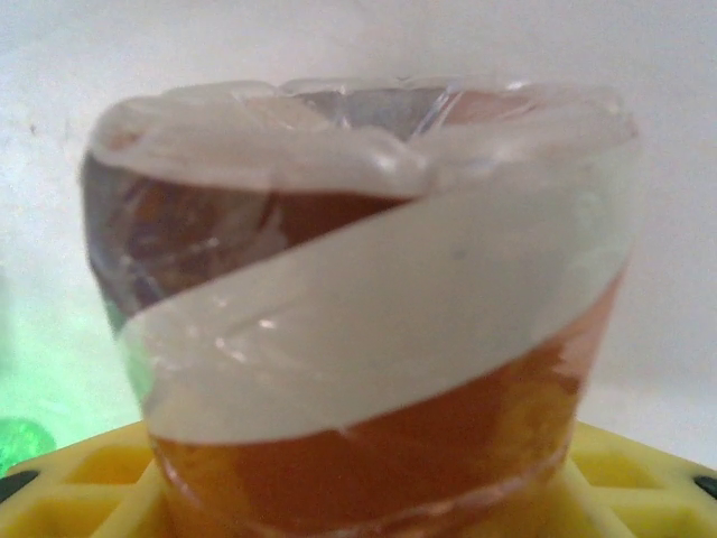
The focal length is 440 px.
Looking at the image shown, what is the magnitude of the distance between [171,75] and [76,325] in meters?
0.07

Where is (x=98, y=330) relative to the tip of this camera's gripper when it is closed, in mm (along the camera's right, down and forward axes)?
(-71, -17, 24)

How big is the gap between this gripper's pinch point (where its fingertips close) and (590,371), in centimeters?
5.6

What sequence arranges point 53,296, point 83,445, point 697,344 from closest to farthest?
point 83,445 < point 697,344 < point 53,296

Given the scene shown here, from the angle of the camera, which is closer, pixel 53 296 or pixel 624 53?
pixel 624 53

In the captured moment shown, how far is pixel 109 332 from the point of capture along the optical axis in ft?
0.39

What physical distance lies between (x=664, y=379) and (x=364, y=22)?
10.1cm

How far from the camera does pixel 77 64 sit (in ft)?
0.32

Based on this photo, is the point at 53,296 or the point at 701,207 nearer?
the point at 701,207

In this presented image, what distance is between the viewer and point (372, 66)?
8.7 centimetres

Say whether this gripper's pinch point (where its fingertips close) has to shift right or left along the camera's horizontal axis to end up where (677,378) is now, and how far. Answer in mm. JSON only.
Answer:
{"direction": "right", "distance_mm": 71}

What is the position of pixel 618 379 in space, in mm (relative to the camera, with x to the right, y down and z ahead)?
(61, 26, 101)

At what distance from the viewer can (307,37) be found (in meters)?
0.09

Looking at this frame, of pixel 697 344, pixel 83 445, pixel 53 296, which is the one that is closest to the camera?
pixel 83 445

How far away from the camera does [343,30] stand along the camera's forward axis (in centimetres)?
8.6

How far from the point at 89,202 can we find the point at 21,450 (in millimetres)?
74

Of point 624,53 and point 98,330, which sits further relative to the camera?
point 98,330

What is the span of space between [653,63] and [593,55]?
1.1 cm

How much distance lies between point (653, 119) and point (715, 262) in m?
0.03

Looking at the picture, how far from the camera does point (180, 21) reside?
0.296ft

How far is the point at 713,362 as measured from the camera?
0.10 m

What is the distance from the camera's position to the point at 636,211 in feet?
0.29

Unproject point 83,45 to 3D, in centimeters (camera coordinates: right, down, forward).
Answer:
(-5.9, -4.9, 9.5)

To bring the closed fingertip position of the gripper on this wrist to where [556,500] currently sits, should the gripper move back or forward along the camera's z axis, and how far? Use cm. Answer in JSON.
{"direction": "back", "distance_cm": 3.5}

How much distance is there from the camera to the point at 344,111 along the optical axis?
0.09 meters

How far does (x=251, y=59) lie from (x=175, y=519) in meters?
0.08

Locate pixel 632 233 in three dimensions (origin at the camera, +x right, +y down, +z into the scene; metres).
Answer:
(0.058, -0.007, 0.092)
